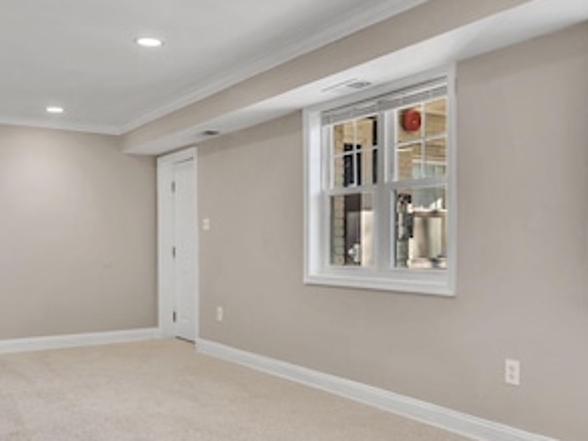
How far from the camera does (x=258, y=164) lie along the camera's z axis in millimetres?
5324

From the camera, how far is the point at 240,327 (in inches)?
215

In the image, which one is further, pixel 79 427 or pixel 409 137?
pixel 409 137

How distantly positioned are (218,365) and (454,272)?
99.0 inches

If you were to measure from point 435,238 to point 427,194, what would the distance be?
0.95 ft

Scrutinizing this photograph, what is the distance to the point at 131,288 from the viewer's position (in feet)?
22.1

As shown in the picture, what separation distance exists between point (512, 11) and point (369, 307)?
6.71 feet

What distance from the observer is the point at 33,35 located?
3.71m

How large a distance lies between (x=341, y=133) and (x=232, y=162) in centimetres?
130

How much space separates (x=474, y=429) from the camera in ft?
11.4

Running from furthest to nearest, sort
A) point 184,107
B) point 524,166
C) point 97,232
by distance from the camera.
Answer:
1. point 97,232
2. point 184,107
3. point 524,166

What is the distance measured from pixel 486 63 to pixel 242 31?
4.67ft

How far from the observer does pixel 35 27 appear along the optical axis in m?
3.58

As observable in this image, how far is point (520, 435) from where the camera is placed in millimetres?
3247

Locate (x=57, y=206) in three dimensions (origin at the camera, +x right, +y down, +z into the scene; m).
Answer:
(-2.48, -0.14, 6.25)

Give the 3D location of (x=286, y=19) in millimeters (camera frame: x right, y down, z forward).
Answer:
(-56, -1157, 3641)

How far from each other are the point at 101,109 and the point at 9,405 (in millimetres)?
2946

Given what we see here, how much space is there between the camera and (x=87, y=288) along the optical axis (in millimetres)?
6418

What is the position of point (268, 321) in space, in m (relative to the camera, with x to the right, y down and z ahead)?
(-0.23, 0.85, 5.13)

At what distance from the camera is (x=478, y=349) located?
11.5 feet

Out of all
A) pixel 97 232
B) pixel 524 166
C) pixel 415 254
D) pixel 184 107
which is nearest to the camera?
pixel 524 166

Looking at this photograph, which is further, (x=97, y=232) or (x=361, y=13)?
(x=97, y=232)
